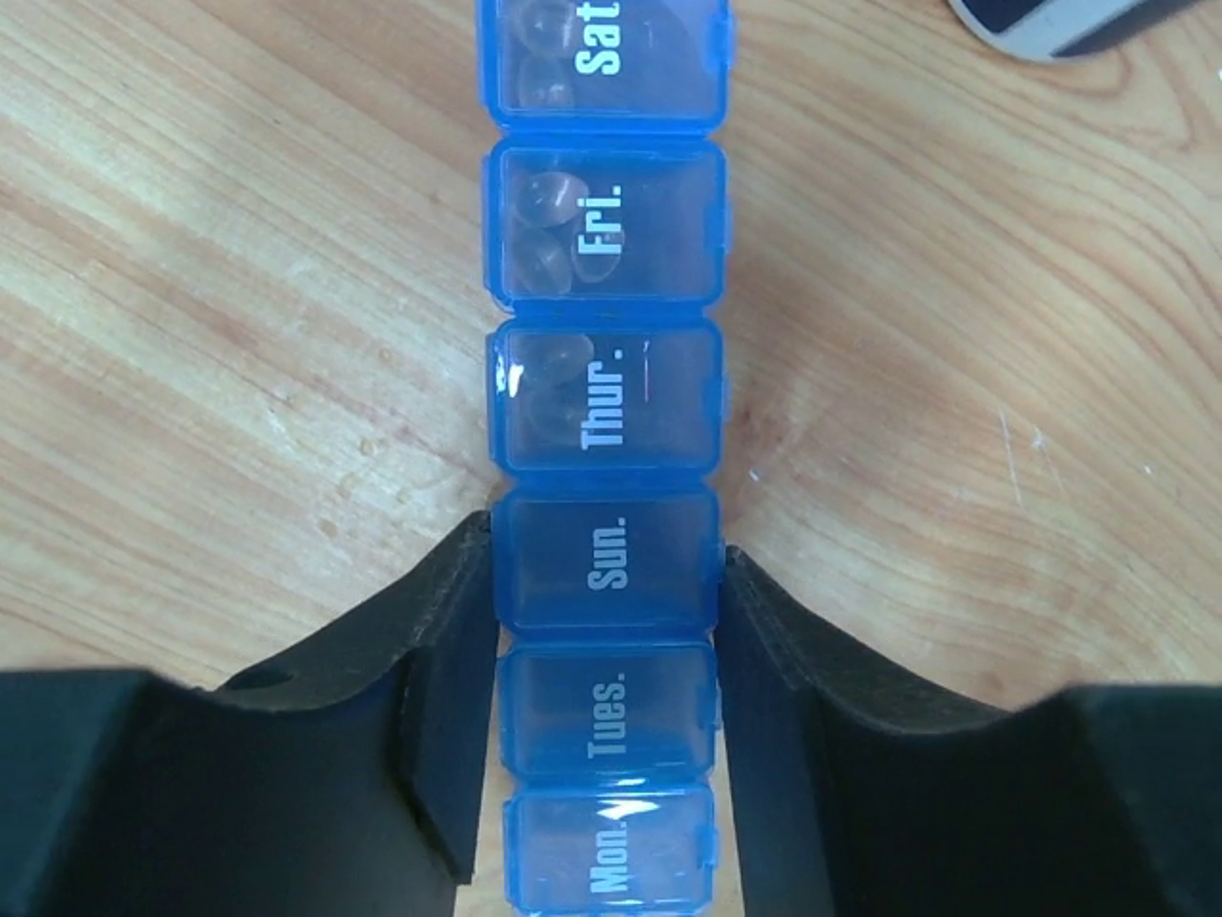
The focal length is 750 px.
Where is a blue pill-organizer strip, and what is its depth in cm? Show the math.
Position in the image: (604, 180)
Edge pixels: (493, 457), (718, 457)
Apparent size = 718 − 493 = 225 px
True size ≈ 3.9 cm
Depth = focal length × true size ÷ apparent size = 750 × 3.9 ÷ 225 = 13.0 cm
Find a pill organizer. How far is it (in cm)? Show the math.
Position in the image: (608, 220)
Edge pixels: (485, 226), (726, 226)
Apparent size = 726 − 485 = 241 px
True size ≈ 4.0 cm
Depth = focal length × true size ÷ apparent size = 750 × 4.0 ÷ 241 = 12.4 cm
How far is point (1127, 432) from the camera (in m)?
0.15
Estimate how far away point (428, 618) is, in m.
0.10
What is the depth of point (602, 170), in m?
0.12
